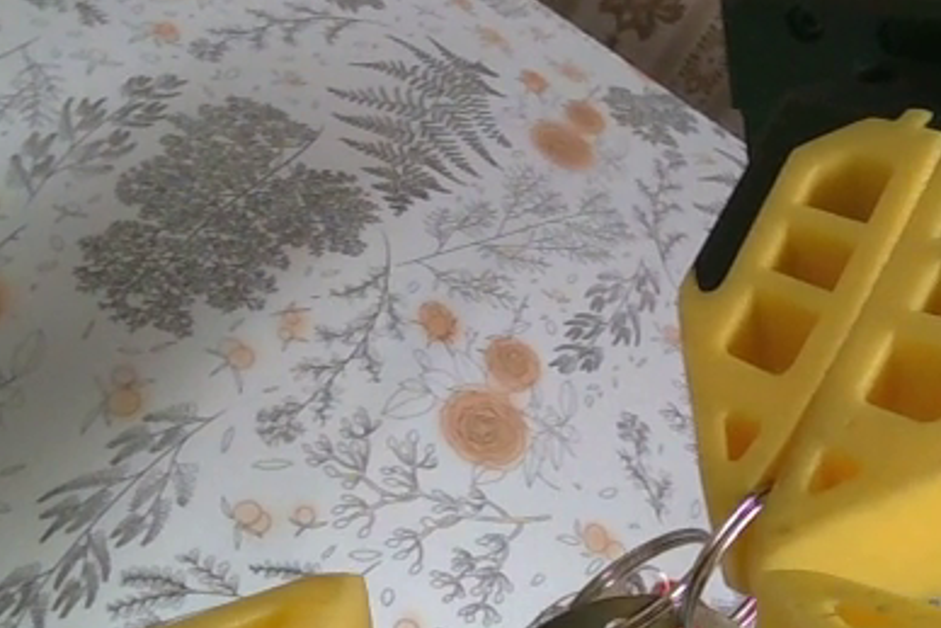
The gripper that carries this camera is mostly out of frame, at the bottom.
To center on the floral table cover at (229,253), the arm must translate left.
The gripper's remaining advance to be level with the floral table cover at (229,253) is 29 centimetres.
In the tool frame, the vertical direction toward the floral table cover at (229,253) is down.
